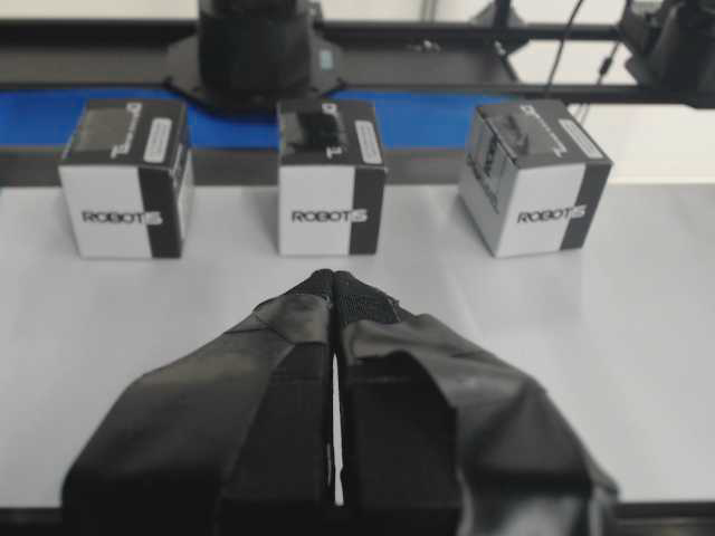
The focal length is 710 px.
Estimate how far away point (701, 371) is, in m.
0.307
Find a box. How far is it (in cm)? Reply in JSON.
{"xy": [534, 173], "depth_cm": 32.5}
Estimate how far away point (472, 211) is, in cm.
38.2
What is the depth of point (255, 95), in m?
0.747
